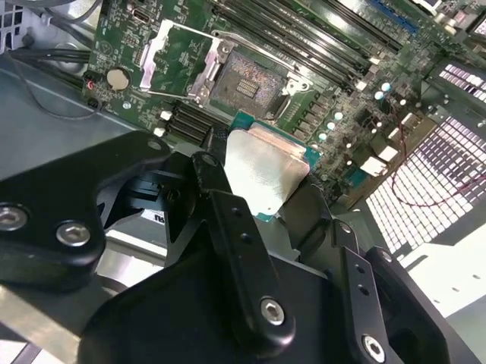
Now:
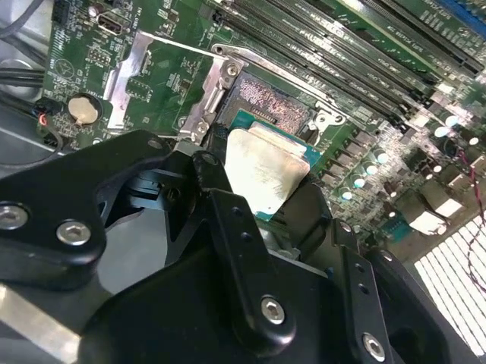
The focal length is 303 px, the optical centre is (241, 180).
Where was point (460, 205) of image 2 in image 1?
[397, 152]
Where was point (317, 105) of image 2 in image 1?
[288, 75]
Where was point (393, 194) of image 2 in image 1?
[348, 145]
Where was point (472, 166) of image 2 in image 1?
[403, 121]
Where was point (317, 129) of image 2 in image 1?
[288, 94]
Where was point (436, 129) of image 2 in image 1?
[375, 93]
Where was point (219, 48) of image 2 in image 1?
[216, 33]
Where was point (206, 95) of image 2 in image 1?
[207, 67]
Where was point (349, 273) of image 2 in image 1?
on the gripper
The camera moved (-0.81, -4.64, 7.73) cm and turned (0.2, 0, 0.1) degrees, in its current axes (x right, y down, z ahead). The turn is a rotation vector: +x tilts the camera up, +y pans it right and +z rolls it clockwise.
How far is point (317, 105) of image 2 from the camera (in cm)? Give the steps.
In image 1: (288, 75)
Lens distortion: small
With the camera's turn undone = (288, 75) rotated by (-0.2, 0, -0.1) degrees = (288, 76)
Parallax in x = 288 - 317 = -29 px
Pixels from centre = 288 - 241 = 47 px
Depth = (focal length * move right - pixels from centre * move ahead) / parallax = (303 * (-0.81) - 47 * 7.73) / (-29) = (-245.43 - 363.31) / (-29) = -608.74 / (-29) = 21.0 cm
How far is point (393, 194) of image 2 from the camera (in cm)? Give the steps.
In image 1: (348, 145)
Lens distortion: small
With the camera's turn undone = (348, 145) rotated by (-0.2, 0, -0.1) degrees = (348, 146)
Parallax in y = 146 - 194 = -48 px
Pixels from centre = 146 - 180 = -34 px
Depth = (focal length * move down - pixels from centre * move ahead) / parallax = (303 * (-4.64) - (-34) * 7.73) / (-48) = (-1405.92 - (-262.82)) / (-48) = -1143.1 / (-48) = 23.8 cm
